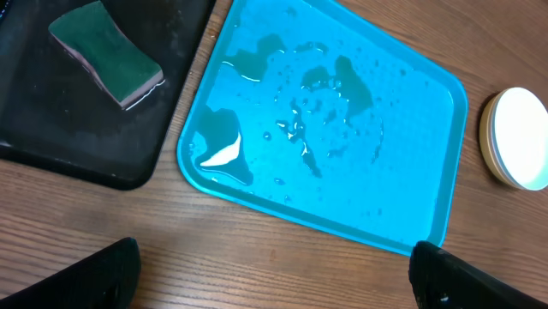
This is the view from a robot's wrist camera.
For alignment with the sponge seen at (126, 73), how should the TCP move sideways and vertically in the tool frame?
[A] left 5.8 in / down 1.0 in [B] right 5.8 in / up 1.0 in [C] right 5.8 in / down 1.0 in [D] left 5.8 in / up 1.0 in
D
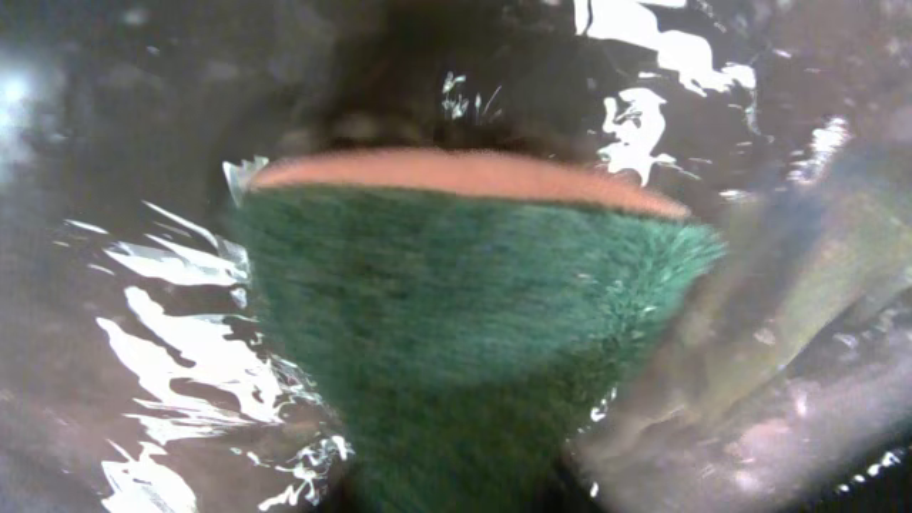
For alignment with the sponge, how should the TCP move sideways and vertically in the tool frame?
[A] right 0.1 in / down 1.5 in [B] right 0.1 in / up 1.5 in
B
